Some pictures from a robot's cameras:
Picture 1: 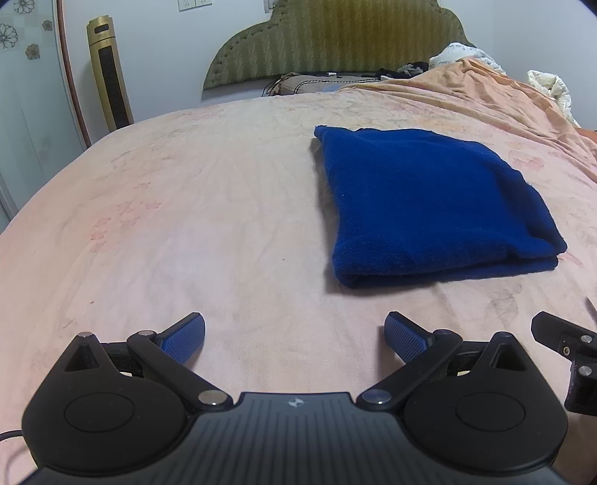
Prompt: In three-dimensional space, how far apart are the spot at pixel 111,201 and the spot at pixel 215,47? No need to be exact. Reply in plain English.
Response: A straight line from the spot at pixel 111,201 to the spot at pixel 215,47 would be 49 inches long.

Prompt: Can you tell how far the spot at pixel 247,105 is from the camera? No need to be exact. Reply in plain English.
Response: The spot at pixel 247,105 appears at a camera distance of 24 inches.

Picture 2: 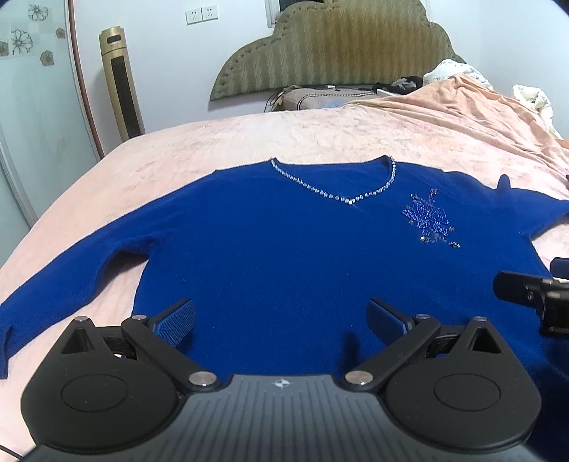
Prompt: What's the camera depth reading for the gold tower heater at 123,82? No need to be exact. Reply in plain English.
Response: By my estimate, the gold tower heater at 123,82 is 36 inches from the camera.

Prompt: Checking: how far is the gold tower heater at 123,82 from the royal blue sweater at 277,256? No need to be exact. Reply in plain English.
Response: A straight line from the gold tower heater at 123,82 to the royal blue sweater at 277,256 would be 48 inches long.

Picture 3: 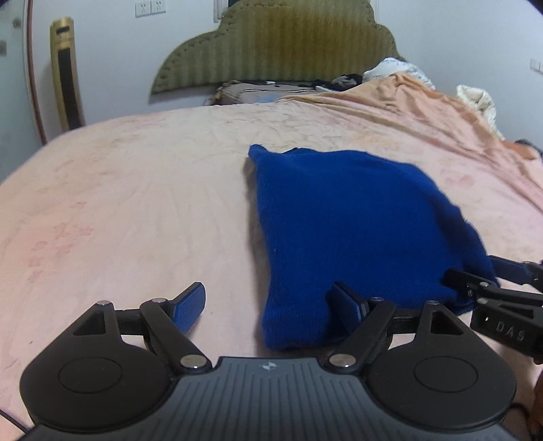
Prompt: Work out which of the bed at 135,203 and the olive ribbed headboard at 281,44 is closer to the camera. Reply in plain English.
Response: Between the bed at 135,203 and the olive ribbed headboard at 281,44, the lens is nearest to the bed.

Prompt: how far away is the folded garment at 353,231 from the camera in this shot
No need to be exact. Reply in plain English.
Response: The distance between the lens and the folded garment at 353,231 is 7 inches.

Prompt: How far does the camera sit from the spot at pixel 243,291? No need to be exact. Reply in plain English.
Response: The spot at pixel 243,291 has a depth from the camera of 7 inches.

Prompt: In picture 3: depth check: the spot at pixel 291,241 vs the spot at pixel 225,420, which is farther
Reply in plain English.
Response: Out of the spot at pixel 291,241 and the spot at pixel 225,420, the one further from the camera is the spot at pixel 291,241.

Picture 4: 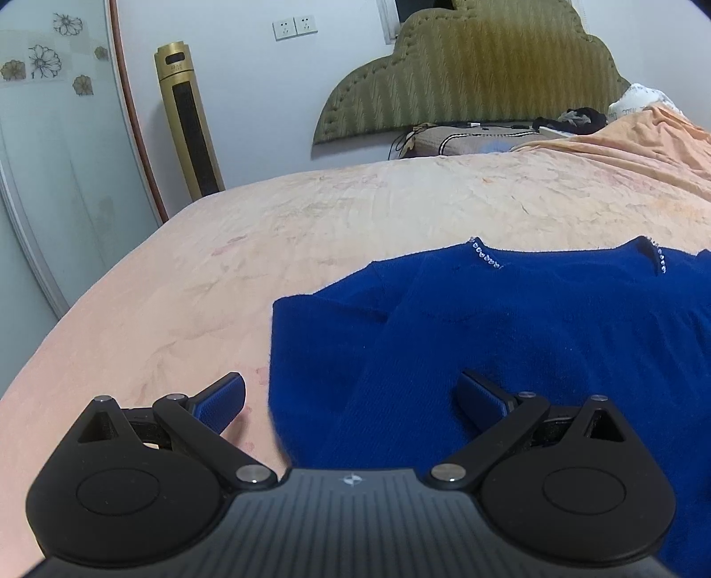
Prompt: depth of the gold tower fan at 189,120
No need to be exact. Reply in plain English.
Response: The gold tower fan at 189,120 appears at a camera distance of 35 inches.

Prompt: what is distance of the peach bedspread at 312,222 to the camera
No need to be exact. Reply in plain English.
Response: Measured from the camera, the peach bedspread at 312,222 is 15 inches away.

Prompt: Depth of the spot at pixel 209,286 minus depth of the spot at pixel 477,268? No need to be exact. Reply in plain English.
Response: The depth gap between the spot at pixel 477,268 and the farther spot at pixel 209,286 is 2 inches.

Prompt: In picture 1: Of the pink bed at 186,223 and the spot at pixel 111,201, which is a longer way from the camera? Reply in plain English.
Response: From the camera's viewpoint, the farther of the pink bed at 186,223 and the spot at pixel 111,201 is the spot at pixel 111,201.

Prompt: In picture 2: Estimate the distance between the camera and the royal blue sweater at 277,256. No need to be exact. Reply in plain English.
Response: Along the camera's viewing axis, the royal blue sweater at 277,256 is 9 inches out.

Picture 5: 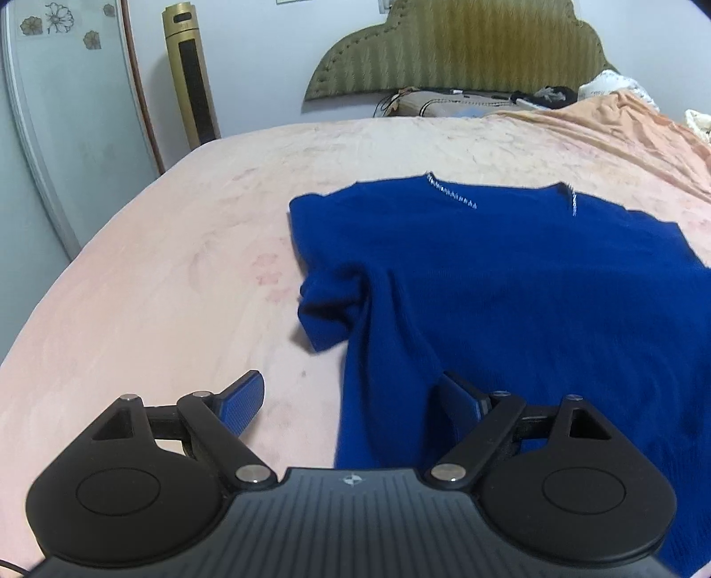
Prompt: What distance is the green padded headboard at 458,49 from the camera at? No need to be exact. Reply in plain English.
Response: The scene depth at the green padded headboard at 458,49 is 45 inches.

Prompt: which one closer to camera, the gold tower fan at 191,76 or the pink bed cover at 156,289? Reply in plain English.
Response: Out of the gold tower fan at 191,76 and the pink bed cover at 156,289, closest to the camera is the pink bed cover.

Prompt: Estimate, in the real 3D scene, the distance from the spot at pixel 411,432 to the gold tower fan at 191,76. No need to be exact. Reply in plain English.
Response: Taking depth into account, the spot at pixel 411,432 and the gold tower fan at 191,76 are 50 inches apart.

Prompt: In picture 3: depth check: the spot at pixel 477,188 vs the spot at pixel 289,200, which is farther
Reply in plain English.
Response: Of the pair the spot at pixel 477,188 and the spot at pixel 289,200, the one farther out is the spot at pixel 477,188.

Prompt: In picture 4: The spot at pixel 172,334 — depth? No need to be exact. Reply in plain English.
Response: The distance from the camera to the spot at pixel 172,334 is 9 inches.

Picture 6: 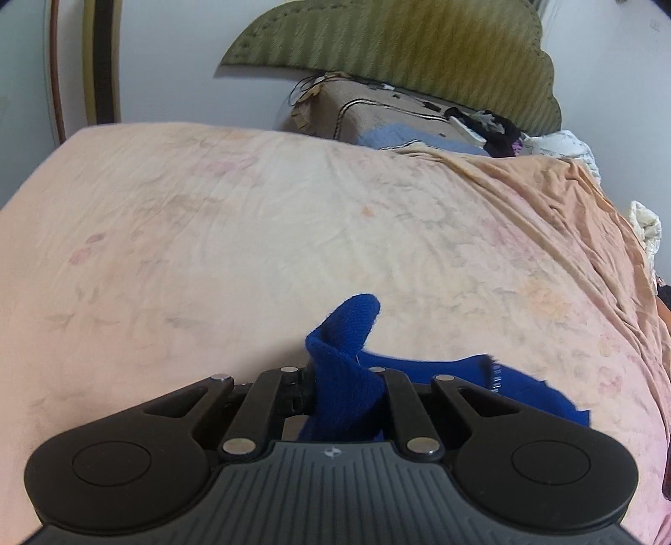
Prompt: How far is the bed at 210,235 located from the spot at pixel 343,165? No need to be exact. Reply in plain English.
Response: Taking depth into account, the bed at 210,235 and the spot at pixel 343,165 are 10 inches apart.

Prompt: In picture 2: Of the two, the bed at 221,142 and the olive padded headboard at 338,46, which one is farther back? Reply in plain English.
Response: As for the bed at 221,142 and the olive padded headboard at 338,46, the farther away is the olive padded headboard.

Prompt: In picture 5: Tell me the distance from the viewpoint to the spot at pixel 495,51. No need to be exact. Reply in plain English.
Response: The depth of the spot at pixel 495,51 is 45 inches.

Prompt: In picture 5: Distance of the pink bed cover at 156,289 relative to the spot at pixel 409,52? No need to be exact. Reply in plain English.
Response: The straight-line distance between the spot at pixel 409,52 and the pink bed cover at 156,289 is 56 inches.

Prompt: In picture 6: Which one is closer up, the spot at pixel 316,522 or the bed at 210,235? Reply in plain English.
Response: For the spot at pixel 316,522 versus the bed at 210,235, closer to the camera is the spot at pixel 316,522.

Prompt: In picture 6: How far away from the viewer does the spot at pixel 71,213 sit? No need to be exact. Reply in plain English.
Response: The estimated depth of the spot at pixel 71,213 from the camera is 11 inches.

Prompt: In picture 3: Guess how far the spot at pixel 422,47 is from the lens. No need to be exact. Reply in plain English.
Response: The photo places the spot at pixel 422,47 at a depth of 59 inches.

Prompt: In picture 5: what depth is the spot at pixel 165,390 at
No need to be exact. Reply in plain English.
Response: The depth of the spot at pixel 165,390 is 7 inches.

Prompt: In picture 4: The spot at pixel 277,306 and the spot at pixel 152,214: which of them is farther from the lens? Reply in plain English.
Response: Of the spot at pixel 277,306 and the spot at pixel 152,214, the more distant from the viewpoint is the spot at pixel 152,214.

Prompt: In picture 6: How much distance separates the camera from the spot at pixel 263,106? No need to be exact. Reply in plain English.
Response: Relative to the camera, the spot at pixel 263,106 sits at a depth of 44 inches.

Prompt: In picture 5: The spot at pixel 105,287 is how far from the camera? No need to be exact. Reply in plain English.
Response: In camera coordinates, the spot at pixel 105,287 has a depth of 11 inches.

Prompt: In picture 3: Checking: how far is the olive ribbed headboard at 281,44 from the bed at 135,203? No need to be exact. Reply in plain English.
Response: The 3D distance between the olive ribbed headboard at 281,44 and the bed at 135,203 comes to 56 inches.

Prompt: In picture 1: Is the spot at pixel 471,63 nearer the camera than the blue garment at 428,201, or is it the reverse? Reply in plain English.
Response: Between the spot at pixel 471,63 and the blue garment at 428,201, the lens is nearest to the blue garment at 428,201.

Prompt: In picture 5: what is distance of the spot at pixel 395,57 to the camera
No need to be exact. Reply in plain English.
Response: Seen from the camera, the spot at pixel 395,57 lies at a depth of 45 inches.

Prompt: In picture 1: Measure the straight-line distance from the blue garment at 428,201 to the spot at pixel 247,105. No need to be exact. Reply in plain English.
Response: The direct distance between the blue garment at 428,201 and the spot at pixel 247,105 works out to 22 inches.

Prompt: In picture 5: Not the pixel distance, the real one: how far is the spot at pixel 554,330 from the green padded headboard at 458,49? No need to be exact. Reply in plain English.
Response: As the crow flies, the spot at pixel 554,330 to the green padded headboard at 458,49 is 60 inches.

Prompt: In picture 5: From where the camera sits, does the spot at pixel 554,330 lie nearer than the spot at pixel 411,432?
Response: No

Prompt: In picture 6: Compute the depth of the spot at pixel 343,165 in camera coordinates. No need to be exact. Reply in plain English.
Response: The distance between the lens and the spot at pixel 343,165 is 19 inches.

